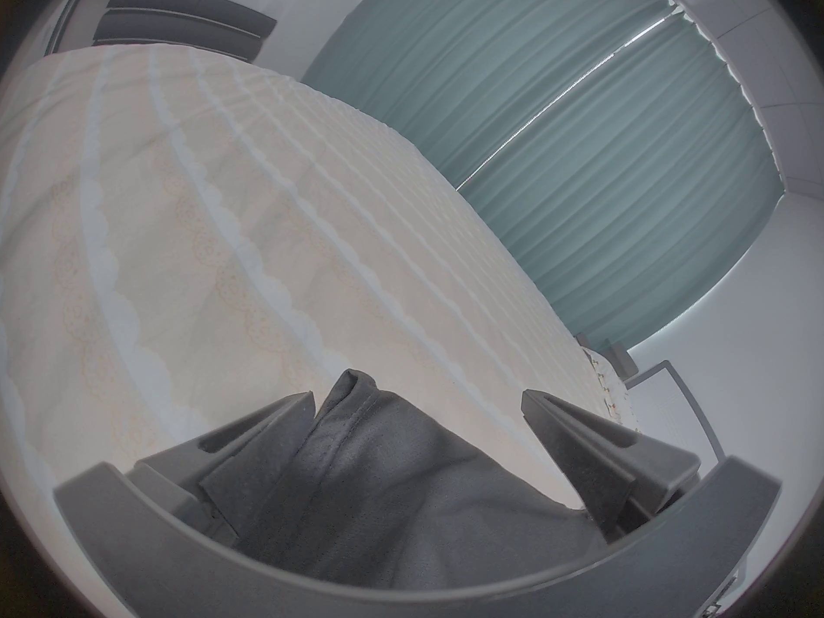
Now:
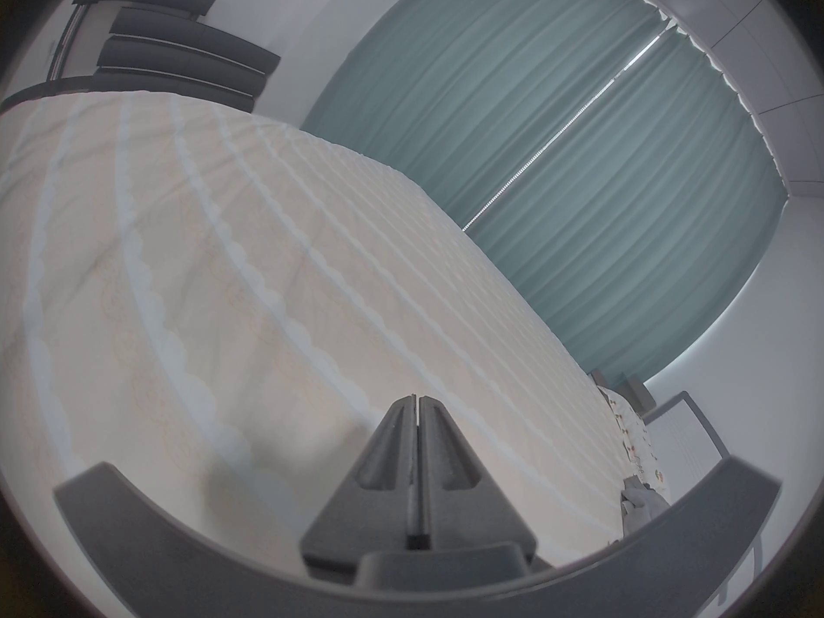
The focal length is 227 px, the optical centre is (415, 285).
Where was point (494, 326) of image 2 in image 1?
[477, 259]
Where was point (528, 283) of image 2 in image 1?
[518, 243]
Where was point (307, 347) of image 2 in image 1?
[312, 216]
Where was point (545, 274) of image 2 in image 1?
[535, 236]
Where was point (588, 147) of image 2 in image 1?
[584, 115]
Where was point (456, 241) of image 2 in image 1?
[447, 192]
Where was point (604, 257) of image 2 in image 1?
[594, 223]
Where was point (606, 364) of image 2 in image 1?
[591, 329]
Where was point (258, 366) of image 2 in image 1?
[274, 217]
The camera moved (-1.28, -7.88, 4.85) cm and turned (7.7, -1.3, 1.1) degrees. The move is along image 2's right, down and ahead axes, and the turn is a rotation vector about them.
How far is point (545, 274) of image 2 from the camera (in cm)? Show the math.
Same point in image 1: (535, 236)
Lens distortion: too large to triangulate
Estimated depth ≈ 124.0 cm
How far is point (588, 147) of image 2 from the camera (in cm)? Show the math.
Same point in image 1: (584, 115)
Lens distortion: too large to triangulate
Estimated depth ≈ 95.6 cm
